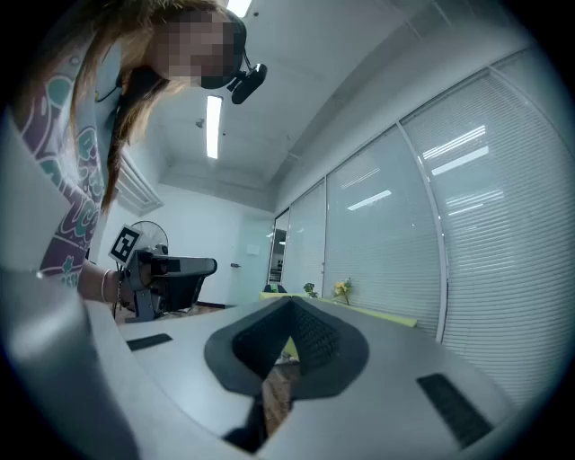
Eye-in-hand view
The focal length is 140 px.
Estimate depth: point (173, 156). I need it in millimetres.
Point (173, 156) sits about 2601 millimetres away.
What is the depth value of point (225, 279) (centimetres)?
Maybe 267.2 centimetres.
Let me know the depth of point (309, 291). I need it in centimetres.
Looks like 124.3 centimetres.
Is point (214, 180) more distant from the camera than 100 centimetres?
yes
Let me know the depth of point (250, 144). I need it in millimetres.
Depth: 2538 millimetres.
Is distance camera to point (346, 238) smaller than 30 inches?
no
